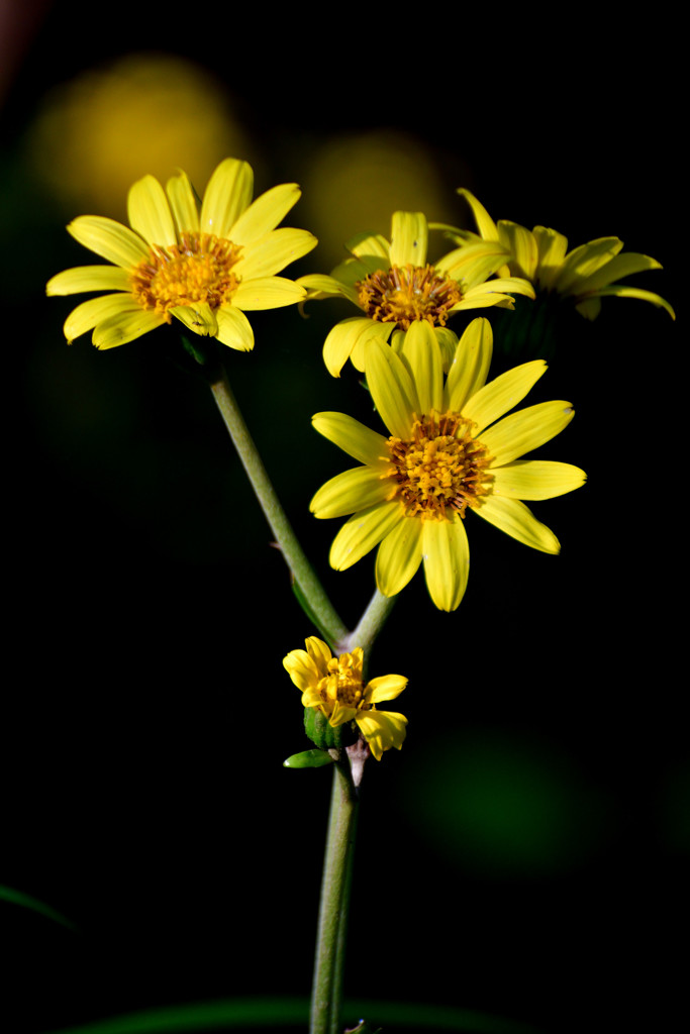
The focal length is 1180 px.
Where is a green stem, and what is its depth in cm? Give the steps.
Pixel: (273, 506)
Endpoints: (213, 365), (335, 640)
Size in the image = sqrt((335 - 213)^2 + (640 - 365)^2) = 301 px
True size ≈ 5.2 cm
Depth = focal length * true size / size in the image = 1180 * 5.2 / 301 = 20.4 cm
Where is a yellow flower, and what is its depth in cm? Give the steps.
Pixel: (440, 461)
Endpoints: (377, 584), (490, 329)
Size in the image = sqrt((490 - 377)^2 + (584 - 329)^2) = 279 px
True size ≈ 4.7 cm
Depth = focal length * true size / size in the image = 1180 * 4.7 / 279 = 19.9 cm
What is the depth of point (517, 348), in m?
0.212
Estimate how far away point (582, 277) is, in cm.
21.7
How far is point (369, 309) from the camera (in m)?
0.208
